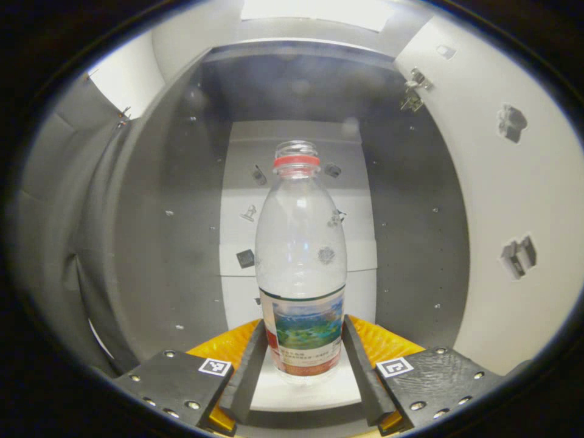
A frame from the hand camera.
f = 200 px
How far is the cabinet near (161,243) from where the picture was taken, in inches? 7.6 in
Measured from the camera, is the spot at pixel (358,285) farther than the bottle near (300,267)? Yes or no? yes
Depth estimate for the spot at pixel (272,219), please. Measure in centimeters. 11.3 cm
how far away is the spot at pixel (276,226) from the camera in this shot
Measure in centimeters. 11.1 cm
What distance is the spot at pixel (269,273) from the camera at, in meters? 0.108 m
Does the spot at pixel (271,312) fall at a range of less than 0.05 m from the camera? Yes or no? no
